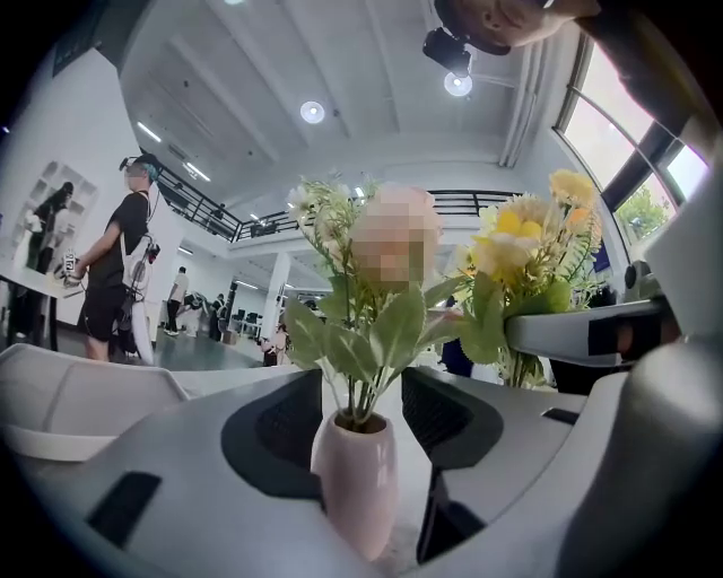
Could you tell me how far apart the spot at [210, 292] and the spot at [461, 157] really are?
About 7.31 m
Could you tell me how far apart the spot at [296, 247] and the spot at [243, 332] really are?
About 5.55 m
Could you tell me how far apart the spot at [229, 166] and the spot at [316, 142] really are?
About 3.23 m
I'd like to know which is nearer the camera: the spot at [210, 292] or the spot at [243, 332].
The spot at [210, 292]
